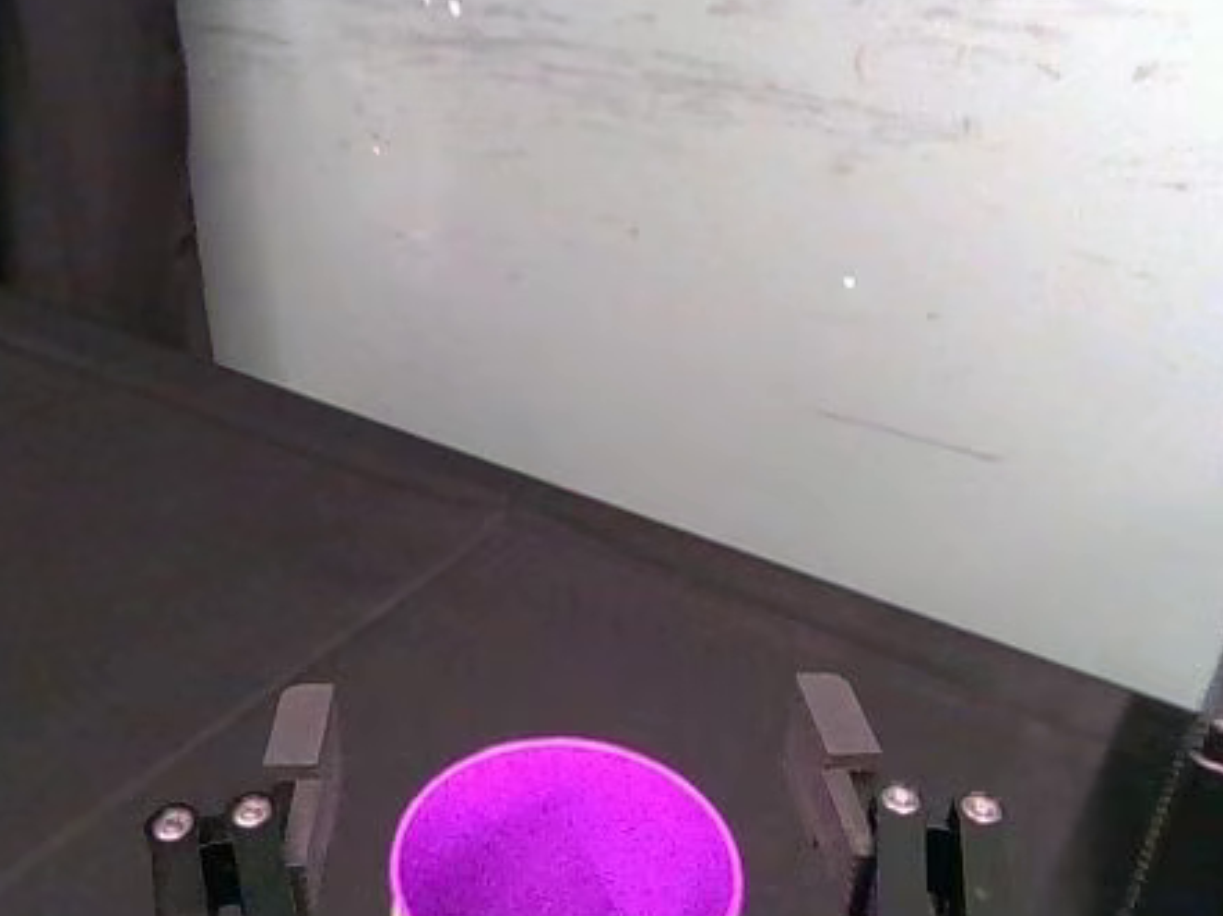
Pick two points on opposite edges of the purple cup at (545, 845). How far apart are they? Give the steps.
Real size: about 6.2 cm
Opposite edges: (392, 854), (732, 836)
Size in pixels = sqrt((732 - 392)^2 + (854 - 836)^2) = 340 px
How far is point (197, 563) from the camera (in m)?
0.453
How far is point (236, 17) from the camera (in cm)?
91.9
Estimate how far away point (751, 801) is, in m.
0.337
